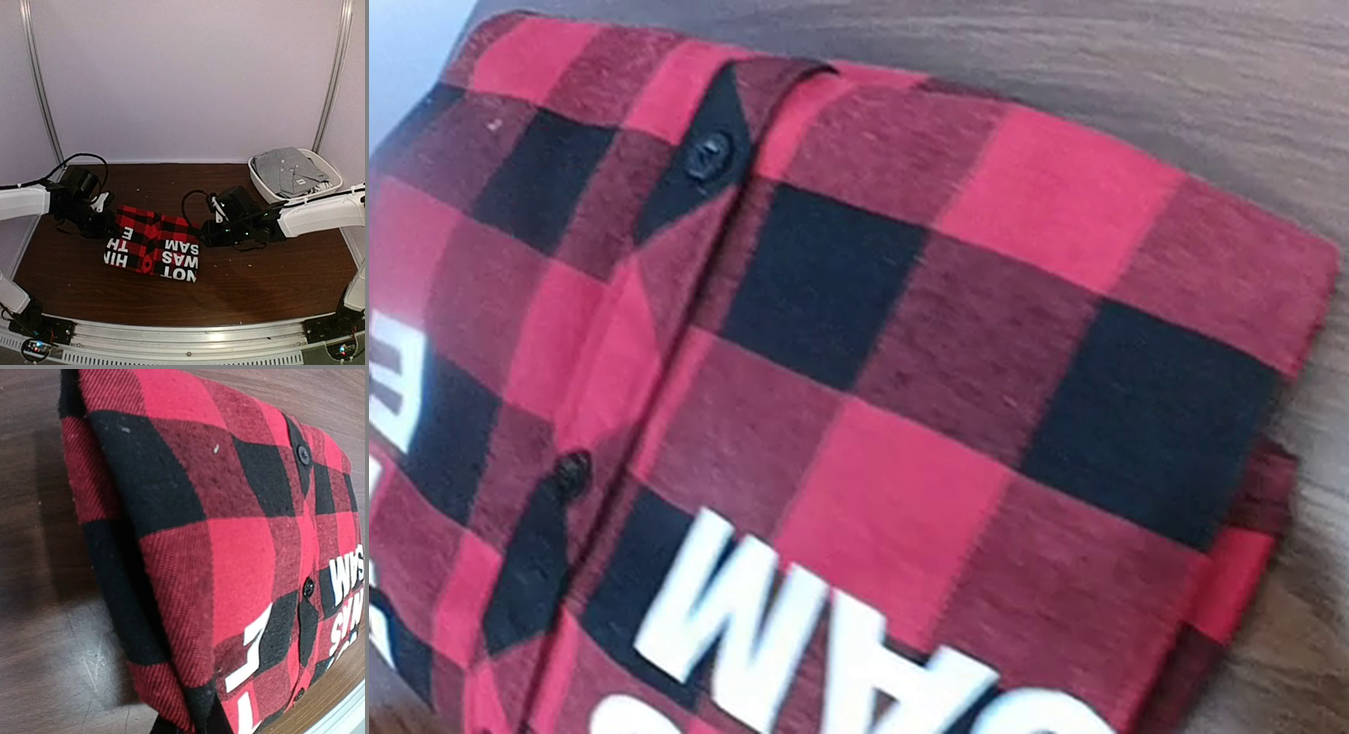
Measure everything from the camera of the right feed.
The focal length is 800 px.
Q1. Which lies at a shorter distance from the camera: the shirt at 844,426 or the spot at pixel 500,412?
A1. the shirt at 844,426

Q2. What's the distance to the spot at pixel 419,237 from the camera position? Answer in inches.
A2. around 8 in

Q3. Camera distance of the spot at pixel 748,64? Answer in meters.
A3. around 0.19 m

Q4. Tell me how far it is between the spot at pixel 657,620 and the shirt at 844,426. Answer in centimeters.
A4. around 6 cm

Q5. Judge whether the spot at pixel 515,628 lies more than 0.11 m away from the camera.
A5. yep

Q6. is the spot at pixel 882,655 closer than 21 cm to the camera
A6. yep

